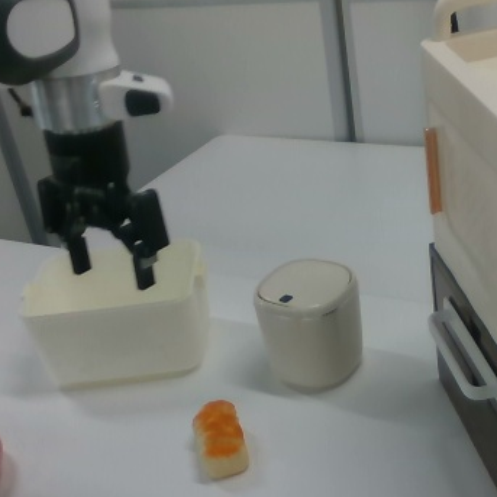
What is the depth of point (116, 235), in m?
0.871
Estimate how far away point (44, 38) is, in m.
0.722
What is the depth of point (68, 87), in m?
0.792
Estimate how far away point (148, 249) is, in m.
0.863
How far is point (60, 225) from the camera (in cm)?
93.2
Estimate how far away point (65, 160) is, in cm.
83.3
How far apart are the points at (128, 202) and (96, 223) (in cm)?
5.2
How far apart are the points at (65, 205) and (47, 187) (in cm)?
3.4
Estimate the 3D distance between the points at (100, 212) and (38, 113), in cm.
10.8
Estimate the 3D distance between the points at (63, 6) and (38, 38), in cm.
3.9
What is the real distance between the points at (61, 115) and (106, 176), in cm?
7.1
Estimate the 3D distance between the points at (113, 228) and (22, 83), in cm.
17.6
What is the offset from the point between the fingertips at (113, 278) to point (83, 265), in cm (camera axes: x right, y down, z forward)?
-3.7, -1.5, 1.8
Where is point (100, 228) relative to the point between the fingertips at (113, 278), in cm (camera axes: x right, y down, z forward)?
-0.3, -4.9, -4.1
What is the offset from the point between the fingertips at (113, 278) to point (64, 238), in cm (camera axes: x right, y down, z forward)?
-5.0, -4.2, -0.6
